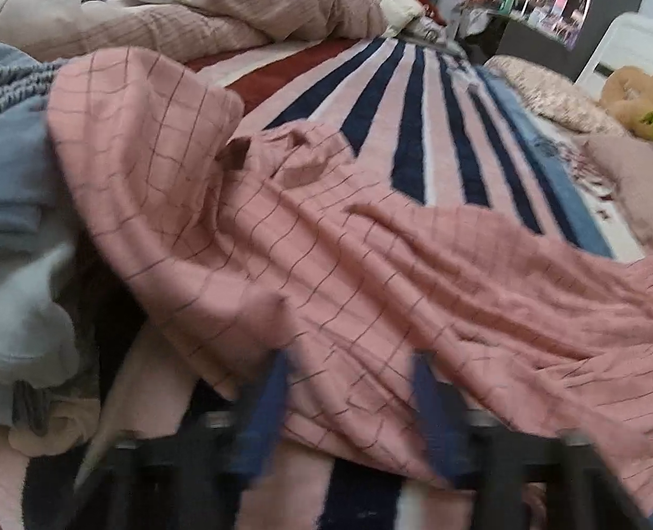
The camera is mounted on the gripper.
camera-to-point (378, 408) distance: 12.0 centimetres.
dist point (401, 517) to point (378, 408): 5.3 centimetres.
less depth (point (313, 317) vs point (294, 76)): Point (313, 317).
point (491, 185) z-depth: 32.2 centimetres.
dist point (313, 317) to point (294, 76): 45.7 centimetres.
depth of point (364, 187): 24.7 centimetres.
